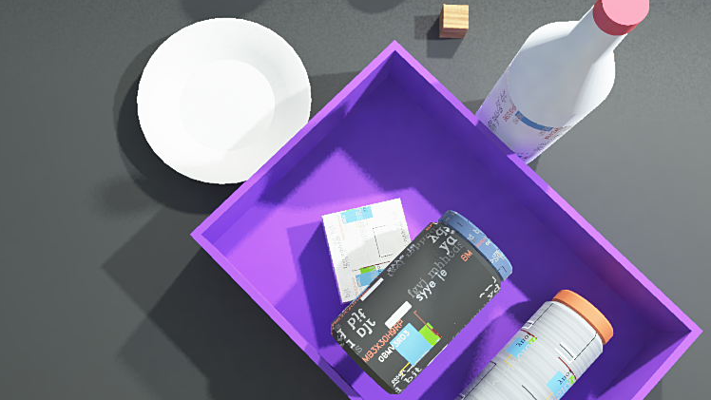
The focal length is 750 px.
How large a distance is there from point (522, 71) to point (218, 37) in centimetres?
32.8

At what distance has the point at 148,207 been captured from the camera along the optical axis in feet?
2.42

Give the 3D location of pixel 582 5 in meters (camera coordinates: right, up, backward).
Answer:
(0.240, 0.207, -0.798)

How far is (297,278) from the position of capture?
28.69 inches

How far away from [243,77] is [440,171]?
22.1 cm

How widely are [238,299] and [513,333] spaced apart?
26.9cm

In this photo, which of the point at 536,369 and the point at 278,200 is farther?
the point at 278,200

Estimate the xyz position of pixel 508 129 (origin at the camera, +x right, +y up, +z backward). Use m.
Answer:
(0.134, 0.062, -0.661)

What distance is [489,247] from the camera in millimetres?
627

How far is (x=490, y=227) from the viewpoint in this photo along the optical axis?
0.75m

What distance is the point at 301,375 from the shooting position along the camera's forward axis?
2.347 ft

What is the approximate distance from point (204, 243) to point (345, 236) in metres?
0.13

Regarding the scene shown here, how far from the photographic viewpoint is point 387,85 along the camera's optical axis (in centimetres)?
76.9

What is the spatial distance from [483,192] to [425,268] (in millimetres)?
159

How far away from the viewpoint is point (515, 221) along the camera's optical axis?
0.75 m

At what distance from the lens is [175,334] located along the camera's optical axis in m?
0.72

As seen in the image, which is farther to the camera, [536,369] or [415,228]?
[415,228]

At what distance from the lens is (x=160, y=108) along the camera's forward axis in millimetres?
743

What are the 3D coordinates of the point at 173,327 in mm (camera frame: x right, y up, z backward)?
(-175, -122, -718)

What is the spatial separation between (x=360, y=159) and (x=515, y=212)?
0.537 feet
